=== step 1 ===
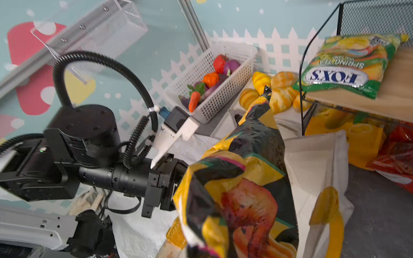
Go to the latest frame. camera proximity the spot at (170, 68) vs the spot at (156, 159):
The spot at (156, 159).
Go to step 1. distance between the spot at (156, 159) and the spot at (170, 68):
25.2 inches.
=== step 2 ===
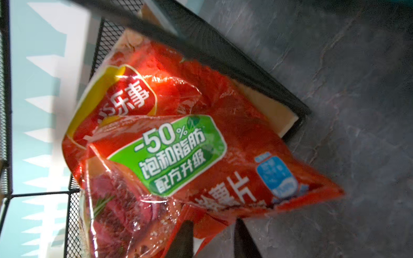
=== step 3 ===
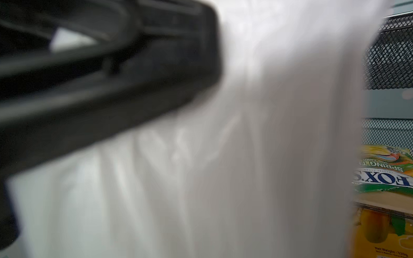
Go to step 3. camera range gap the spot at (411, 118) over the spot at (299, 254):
12.5 inches.
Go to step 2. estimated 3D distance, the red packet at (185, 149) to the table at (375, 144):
3.7 inches.
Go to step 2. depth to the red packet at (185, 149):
3.5 inches.
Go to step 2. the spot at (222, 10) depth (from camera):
7.3 inches.
